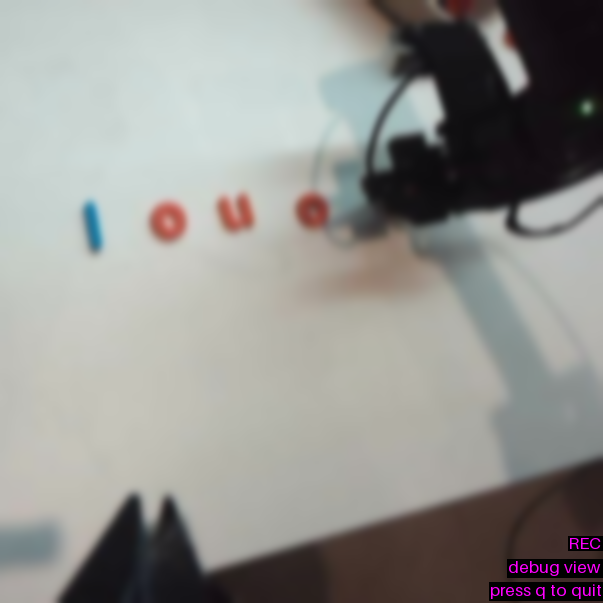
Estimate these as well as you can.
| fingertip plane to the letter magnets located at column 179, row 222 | 13.7 in. |
